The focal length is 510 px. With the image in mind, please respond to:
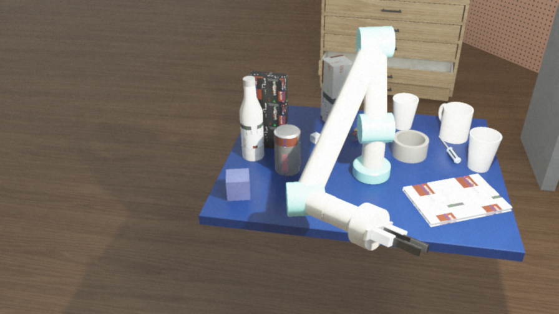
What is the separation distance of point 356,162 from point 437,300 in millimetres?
786

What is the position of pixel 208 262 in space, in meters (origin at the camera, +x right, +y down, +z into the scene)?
(-0.278, 0.411, 1.967)

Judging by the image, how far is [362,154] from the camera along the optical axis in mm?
1271

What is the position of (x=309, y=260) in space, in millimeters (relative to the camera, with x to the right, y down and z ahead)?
(115, 402, 1968)

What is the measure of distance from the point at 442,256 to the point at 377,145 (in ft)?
3.067

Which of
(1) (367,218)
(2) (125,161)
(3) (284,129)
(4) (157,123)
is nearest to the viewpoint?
(1) (367,218)

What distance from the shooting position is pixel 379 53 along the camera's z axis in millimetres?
1173

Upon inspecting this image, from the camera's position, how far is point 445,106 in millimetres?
1423

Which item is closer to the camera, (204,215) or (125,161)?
(204,215)

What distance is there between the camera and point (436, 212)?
116.6 cm

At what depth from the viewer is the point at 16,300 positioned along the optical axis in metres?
1.827

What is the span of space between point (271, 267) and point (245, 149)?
0.729 m

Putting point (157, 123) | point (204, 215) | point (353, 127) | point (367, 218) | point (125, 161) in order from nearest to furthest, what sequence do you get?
point (367, 218), point (204, 215), point (353, 127), point (125, 161), point (157, 123)

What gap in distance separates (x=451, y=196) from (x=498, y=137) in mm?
216

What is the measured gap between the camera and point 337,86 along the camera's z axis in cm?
144.5

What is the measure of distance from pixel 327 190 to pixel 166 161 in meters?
1.481

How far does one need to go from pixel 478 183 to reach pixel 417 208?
189 mm

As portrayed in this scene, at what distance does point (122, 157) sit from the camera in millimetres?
2601

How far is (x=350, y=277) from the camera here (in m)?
1.888

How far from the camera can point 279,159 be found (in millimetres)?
1288

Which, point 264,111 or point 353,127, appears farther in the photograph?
point 353,127

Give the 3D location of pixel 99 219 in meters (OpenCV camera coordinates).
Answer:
(-0.781, 0.272, 2.195)
